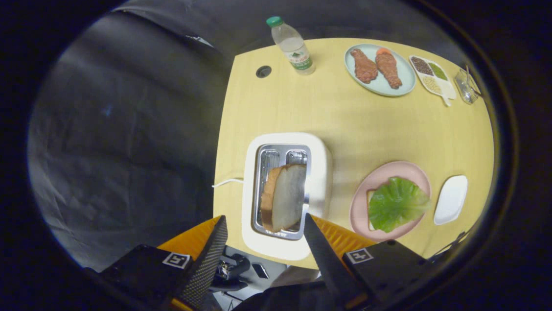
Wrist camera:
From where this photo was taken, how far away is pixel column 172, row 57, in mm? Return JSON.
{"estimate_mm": 404}

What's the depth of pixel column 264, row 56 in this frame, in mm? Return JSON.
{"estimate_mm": 477}

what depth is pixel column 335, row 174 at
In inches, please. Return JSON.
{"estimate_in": 13.7}

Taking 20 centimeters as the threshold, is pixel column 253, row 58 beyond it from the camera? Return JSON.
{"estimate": true}

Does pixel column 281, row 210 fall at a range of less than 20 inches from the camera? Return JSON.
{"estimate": true}

